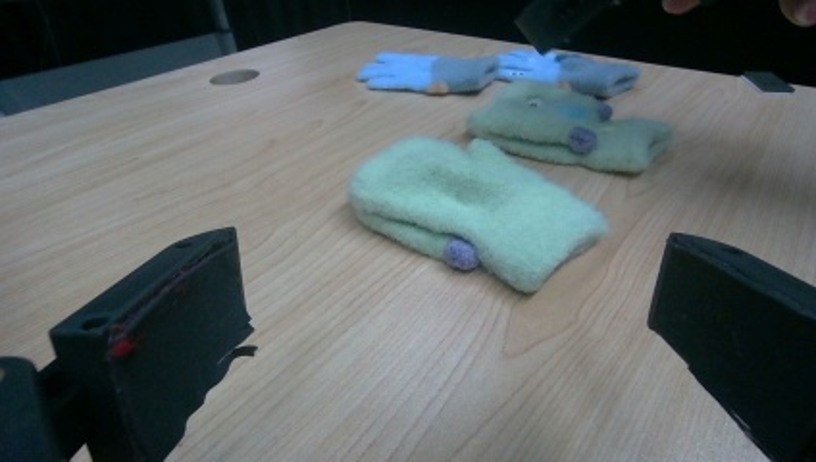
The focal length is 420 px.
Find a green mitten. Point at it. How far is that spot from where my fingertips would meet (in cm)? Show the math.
Where the fingertips would meet: pixel (443, 259), depth ≈ 11.4 cm
Green mitten: pixel (457, 203), depth ≈ 19.5 cm
Forward = object depth - fingertip depth = 19.5 - 11.4 = 8.1 cm
Right of the fingertips ≈ 1.3 cm
Down from the fingertips ≈ -2.1 cm
Distance = √(forward² + right² + down²) = √(8.1² + 1.3² + (-2.1)²) = 8.5 cm
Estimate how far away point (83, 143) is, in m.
0.317
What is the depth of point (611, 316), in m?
0.162
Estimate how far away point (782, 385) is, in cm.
6.2
